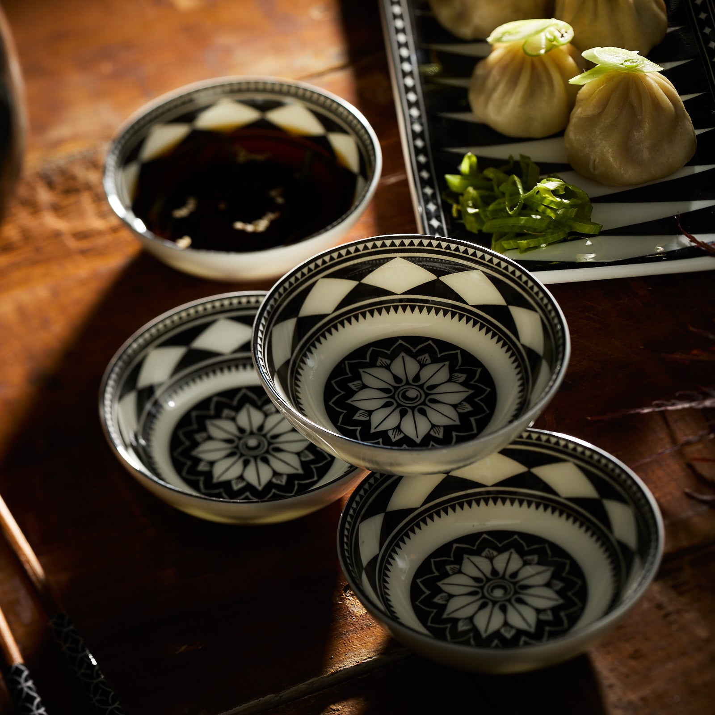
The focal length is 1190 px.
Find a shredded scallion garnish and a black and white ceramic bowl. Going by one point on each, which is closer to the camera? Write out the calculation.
Shredded scallion garnish: at (518, 205), depth: about 39.5 cm
Black and white ceramic bowl: at (503, 553), depth: about 34.6 cm
Compare the depths: 34.6 < 39.5
Closer: black and white ceramic bowl
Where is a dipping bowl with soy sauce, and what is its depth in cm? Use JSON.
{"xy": [243, 176], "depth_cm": 49.8}
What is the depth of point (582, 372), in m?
0.373
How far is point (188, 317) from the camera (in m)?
0.436
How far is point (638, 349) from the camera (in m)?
0.381
